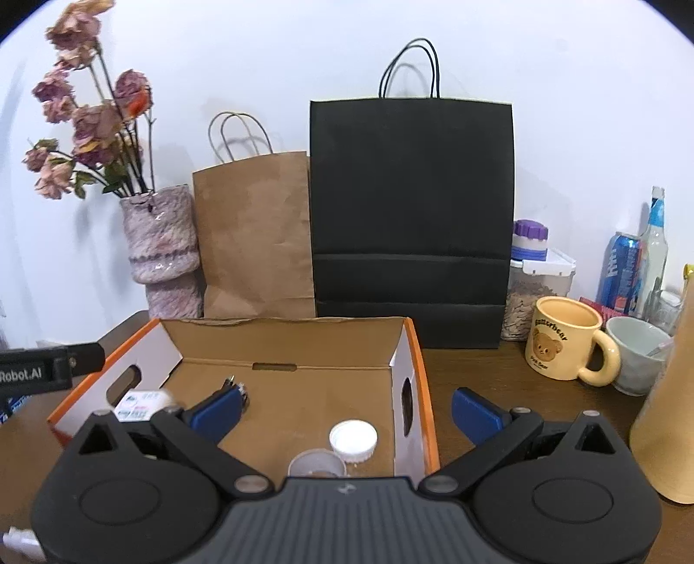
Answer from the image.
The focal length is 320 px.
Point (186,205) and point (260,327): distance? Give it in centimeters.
25.9 cm
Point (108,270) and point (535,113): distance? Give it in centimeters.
91.1 cm
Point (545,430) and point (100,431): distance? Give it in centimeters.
12.5 cm
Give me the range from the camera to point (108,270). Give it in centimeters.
60.0 cm
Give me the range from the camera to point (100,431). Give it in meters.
0.065 m
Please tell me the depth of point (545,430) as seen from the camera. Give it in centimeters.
7.6 cm
